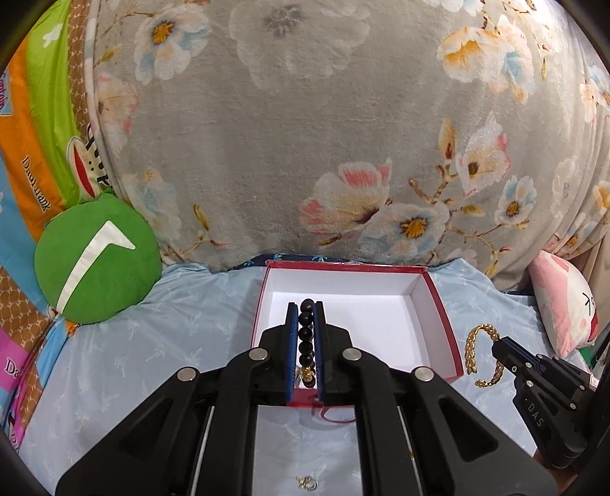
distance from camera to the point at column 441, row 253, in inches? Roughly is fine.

22

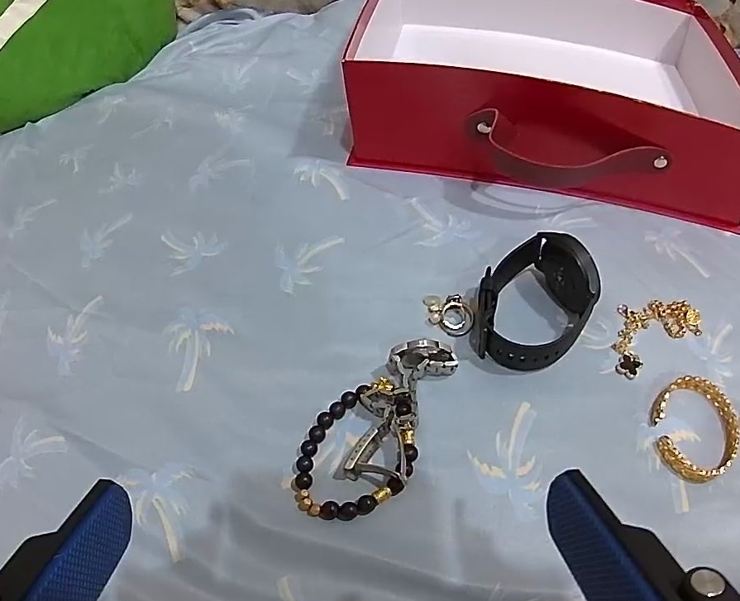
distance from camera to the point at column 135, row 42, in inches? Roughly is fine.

22

